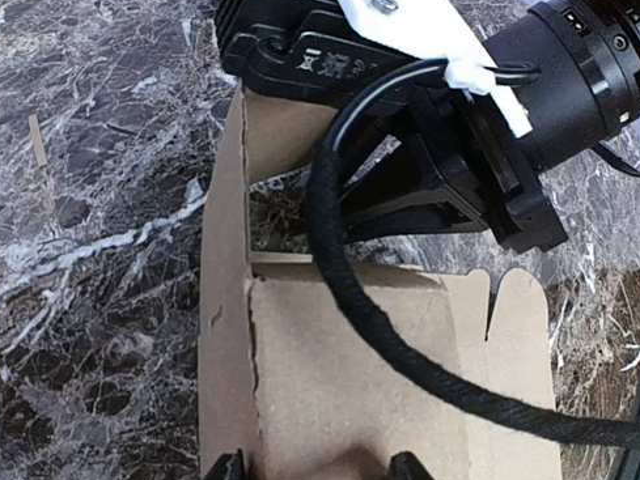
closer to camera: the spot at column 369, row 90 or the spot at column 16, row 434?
The spot at column 369, row 90, it seems.
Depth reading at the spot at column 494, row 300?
I'd say 0.259 meters.
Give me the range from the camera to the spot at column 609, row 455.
About 0.260 meters from the camera.
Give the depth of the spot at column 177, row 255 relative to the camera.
Around 0.196 meters.
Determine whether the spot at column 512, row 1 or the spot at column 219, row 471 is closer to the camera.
That's the spot at column 219, row 471.
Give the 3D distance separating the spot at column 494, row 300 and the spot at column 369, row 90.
approx 0.197 meters
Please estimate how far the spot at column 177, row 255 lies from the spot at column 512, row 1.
About 0.447 meters apart.
